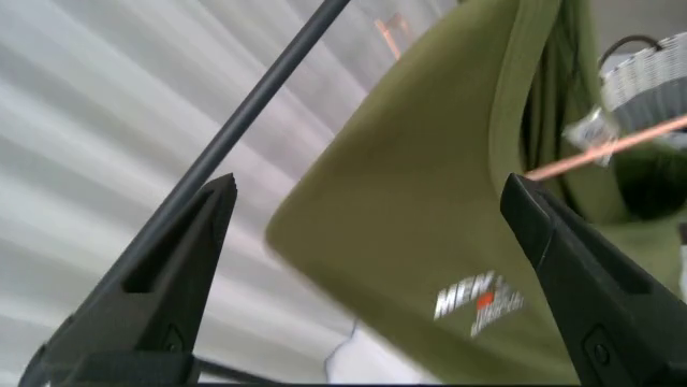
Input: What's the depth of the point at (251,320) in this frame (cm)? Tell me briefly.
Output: The estimated depth of the point at (251,320) from the camera is 127.7 centimetres.
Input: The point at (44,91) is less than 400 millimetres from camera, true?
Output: no
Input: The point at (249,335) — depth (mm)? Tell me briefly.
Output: From the lens, the point at (249,335) is about 1284 millimetres away.
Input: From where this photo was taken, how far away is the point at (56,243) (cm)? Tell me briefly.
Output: The camera sees the point at (56,243) at a depth of 88.8 centimetres.
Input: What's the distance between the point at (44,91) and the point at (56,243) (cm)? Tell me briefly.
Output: The distance from the point at (44,91) to the point at (56,243) is 38.0 centimetres.
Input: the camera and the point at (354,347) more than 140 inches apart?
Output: no
